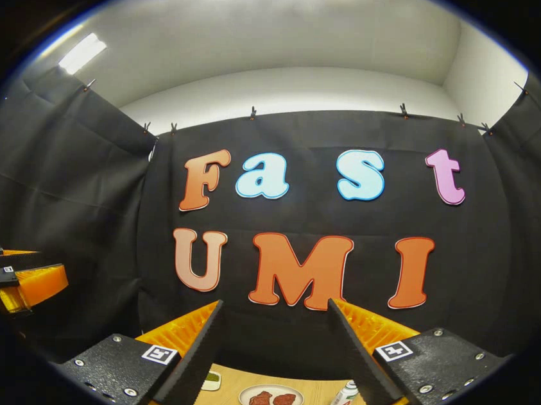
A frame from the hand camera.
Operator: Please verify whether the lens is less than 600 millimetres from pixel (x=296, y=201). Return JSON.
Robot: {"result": false}
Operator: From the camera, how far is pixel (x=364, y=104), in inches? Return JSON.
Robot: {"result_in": 55.2}
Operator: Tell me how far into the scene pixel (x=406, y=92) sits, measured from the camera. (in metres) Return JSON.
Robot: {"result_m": 1.413}
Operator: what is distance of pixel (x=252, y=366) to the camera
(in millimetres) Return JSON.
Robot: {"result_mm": 580}
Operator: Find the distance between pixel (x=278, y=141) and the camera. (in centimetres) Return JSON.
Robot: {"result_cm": 88.7}
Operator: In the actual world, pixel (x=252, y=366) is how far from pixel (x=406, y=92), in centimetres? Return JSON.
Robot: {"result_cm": 259.9}
